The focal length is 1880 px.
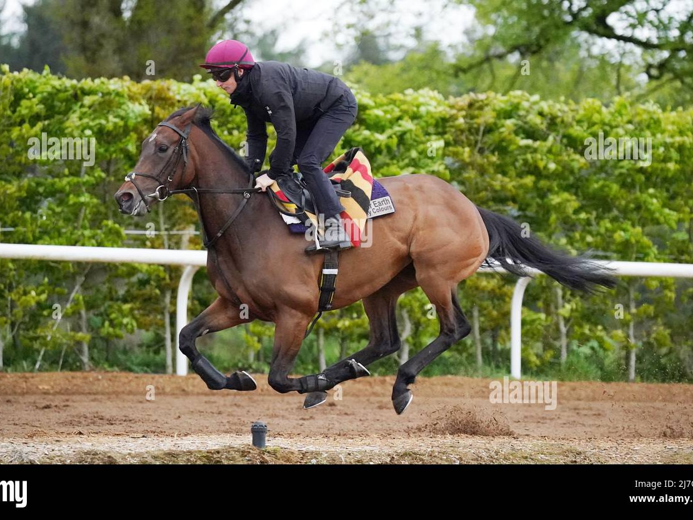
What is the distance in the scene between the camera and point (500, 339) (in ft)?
64.3

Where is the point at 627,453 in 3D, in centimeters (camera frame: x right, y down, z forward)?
(172, 119, 1155)

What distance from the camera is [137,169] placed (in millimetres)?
10862

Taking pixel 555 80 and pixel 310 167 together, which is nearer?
pixel 310 167

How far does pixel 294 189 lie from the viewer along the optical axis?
11577 millimetres

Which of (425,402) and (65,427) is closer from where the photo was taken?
(65,427)

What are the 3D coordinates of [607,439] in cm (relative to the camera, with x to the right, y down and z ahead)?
(185, 127, 1330)

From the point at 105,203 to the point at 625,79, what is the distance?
17.7 m

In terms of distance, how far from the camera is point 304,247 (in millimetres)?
11483

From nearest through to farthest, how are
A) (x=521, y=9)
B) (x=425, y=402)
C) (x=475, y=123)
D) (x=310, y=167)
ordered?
(x=310, y=167), (x=425, y=402), (x=475, y=123), (x=521, y=9)

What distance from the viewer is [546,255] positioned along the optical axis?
1375 centimetres

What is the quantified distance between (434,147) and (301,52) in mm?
20168

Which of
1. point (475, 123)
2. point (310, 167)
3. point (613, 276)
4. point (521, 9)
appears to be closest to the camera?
point (310, 167)

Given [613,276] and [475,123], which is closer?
[613,276]

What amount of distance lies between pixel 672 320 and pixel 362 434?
7914 millimetres

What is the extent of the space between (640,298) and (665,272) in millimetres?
2430

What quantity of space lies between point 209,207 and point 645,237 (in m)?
9.44

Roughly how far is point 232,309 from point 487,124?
326 inches

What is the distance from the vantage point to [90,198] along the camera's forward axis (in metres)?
17.9

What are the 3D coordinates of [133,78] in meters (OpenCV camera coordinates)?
(-2.75, -2.34, 24.22)

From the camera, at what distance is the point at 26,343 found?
1791cm

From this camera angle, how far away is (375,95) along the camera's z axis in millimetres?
19455

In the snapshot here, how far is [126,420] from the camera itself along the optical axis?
45.7 ft
